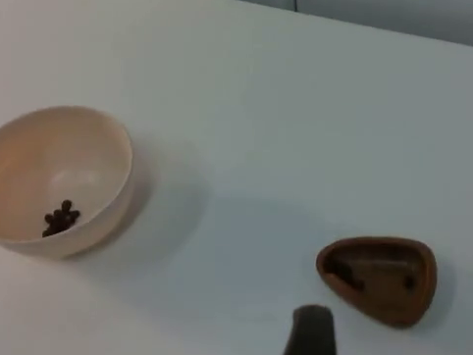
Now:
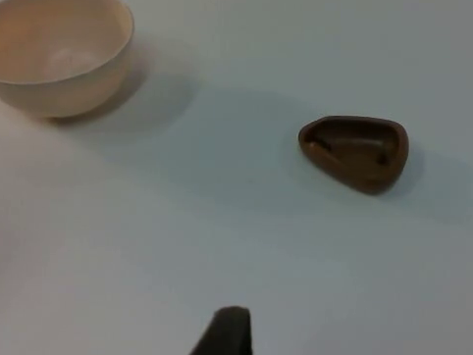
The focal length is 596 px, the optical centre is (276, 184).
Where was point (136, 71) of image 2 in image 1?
[142, 182]
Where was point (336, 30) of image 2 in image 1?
[349, 110]
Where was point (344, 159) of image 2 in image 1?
[368, 286]
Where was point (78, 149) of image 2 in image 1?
[87, 289]
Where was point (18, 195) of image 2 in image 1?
[28, 354]
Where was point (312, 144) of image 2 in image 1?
[332, 275]
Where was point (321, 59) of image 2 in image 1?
[335, 149]
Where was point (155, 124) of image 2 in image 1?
[165, 249]
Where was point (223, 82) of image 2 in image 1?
[233, 189]
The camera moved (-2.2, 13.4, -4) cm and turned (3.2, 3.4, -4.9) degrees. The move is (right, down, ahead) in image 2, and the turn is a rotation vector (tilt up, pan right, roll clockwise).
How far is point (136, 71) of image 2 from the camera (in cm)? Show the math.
Match in image 1: (142, 182)
Lens distortion: small
Corrected for the turn = (142, 182) rotated by (-3.2, -3.4, 4.9) degrees = (103, 202)
Shift in y = 202 - 71 = 131 px
Pixels from centre = 202 - 184 = 18 px
Depth = (focal length × move down - pixels from centre × move ahead) / shift = (596 × 13.4 - 18 × (-4)) / 131 = (7986.4 - (-72)) / 131 = 8058.4 / 131 = 61.5 cm
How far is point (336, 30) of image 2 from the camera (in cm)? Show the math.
Match in image 1: (349, 110)
Lens distortion: small
Corrected for the turn = (349, 110) rotated by (-3.2, -3.4, 4.9) degrees = (318, 149)
Shift in y = 149 - 30 = 119 px
Pixels from centre = 149 - 184 = -35 px
Depth = (focal length × move down - pixels from centre × move ahead) / shift = (596 × 13.4 - (-35) × (-4)) / 119 = (7986.4 - 140) / 119 = 7846.4 / 119 = 65.9 cm
